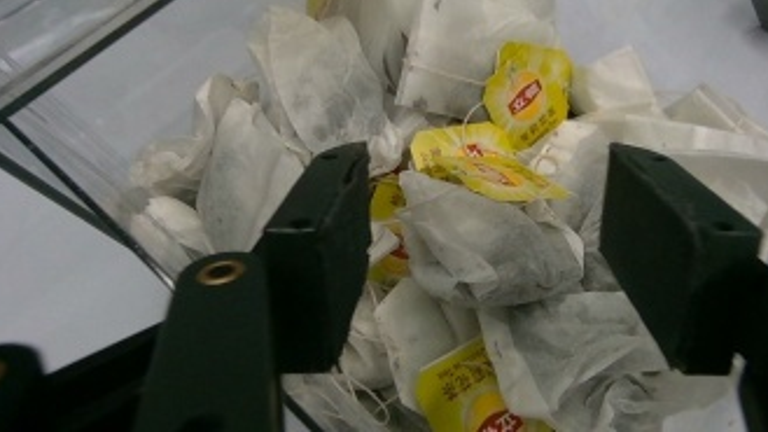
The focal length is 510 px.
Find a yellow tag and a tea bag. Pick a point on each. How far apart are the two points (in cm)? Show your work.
Yellow tag: pixel (526, 101), depth ~ 16.3 cm
Tea bag: pixel (491, 258), depth ~ 11.5 cm
Offset in the image plane ~ 4.3 cm
Depth offset = 16.3 - 11.5 = 4.8 cm
Straight-line distance = sqrt(offset in the image plane**2 + depth offset**2) = sqrt(4.3**2 + 4.8**2) = 6.4 cm
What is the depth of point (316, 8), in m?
0.152
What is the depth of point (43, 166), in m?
0.195
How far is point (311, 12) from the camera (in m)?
0.152
